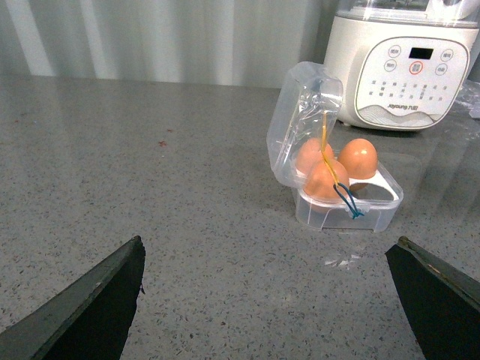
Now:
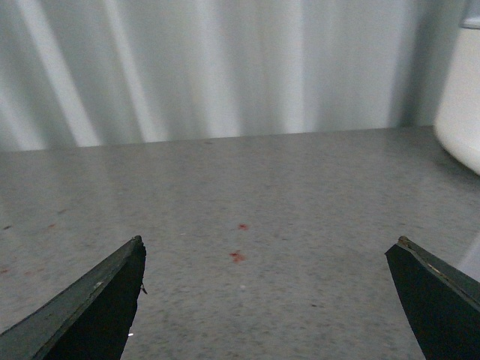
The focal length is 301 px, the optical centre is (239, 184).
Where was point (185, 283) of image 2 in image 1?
[120, 156]
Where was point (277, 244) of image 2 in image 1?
[188, 142]
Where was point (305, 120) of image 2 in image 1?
[235, 74]
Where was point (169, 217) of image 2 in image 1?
[112, 125]
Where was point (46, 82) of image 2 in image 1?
[2, 6]
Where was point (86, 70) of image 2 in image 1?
[44, 2]
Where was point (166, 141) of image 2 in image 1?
[116, 79]
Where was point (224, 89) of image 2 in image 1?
[169, 39]
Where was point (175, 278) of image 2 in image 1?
[113, 154]
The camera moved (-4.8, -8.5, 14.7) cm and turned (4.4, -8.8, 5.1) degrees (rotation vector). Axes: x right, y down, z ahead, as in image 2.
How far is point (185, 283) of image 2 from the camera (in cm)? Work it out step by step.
In image 1: (120, 156)
Lens distortion: small
With the camera's turn undone = (120, 156) rotated by (-4.4, 8.8, -5.1) degrees = (170, 188)
Disparity in y = 188 − 283 = -95 px
Pixels from centre = 188 − 184 = 4 px
Depth = (focal length × move down − pixels from centre × move ahead) / disparity = (301 × (-8.5) − 4 × 14.7) / (-95) = (-2558.5 − 58.8) / (-95) = -2617.3 / (-95) = 27.6 cm
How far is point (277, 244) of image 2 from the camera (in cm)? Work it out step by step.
In image 1: (188, 142)
Lens distortion: small
With the camera's turn undone = (188, 142) rotated by (-4.4, 8.8, -5.1) degrees = (232, 168)
Disparity in y = 168 − 244 = -76 px
Pixels from centre = 168 − 184 = -16 px
Depth = (focal length × move down − pixels from centre × move ahead) / disparity = (301 × (-8.5) − (-16) × 14.7) / (-76) = (-2558.5 − (-235.2)) / (-76) = -2323.3 / (-76) = 30.6 cm
